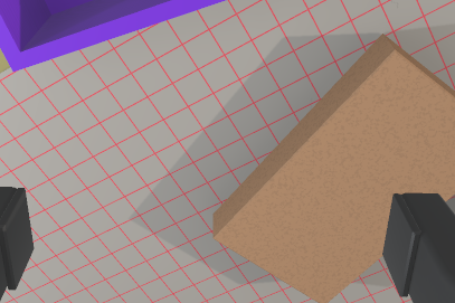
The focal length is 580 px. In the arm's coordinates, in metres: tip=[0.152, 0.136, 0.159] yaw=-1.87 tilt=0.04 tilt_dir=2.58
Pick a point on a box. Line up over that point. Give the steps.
Box: at (356, 171)
Going straight down, the gripper lands at: (214, 2)
Error right in the picture: about 0.072 m
Error up in the picture: about -0.078 m
Picture right, in the arm's axes = (cos(yaw), sin(yaw)) = (cos(-1.87), sin(-1.87)) = (-0.295, -0.956)
Picture up, in the arm's axes = (-sin(yaw), cos(yaw)) = (0.956, -0.295)
Move = error right * picture right + error up * picture up = 0.072 * (-0.295, -0.956) + (-0.078) * (0.956, -0.295) = (-0.096, -0.046) m
New position = tip + move = (0.152, 0.136) + (-0.096, -0.046) = (0.056, 0.090) m
Distance to move = sqrt((-0.096)^2 + (-0.046)^2) = 0.106 m
Lined up before moving (within 0.02 m)? 0.106 >= 0.02, so no
